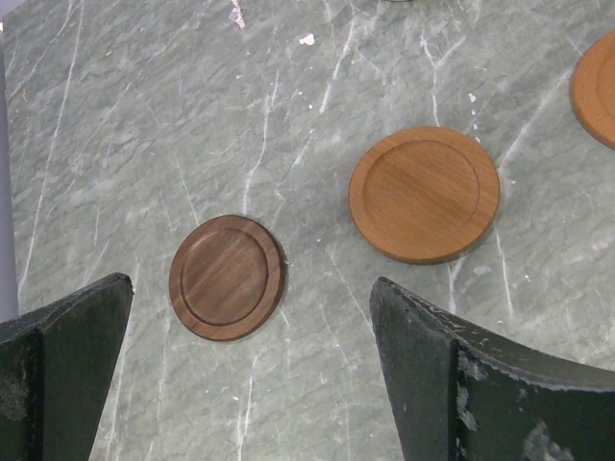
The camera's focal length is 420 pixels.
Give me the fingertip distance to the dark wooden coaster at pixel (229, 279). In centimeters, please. 14.6 cm.
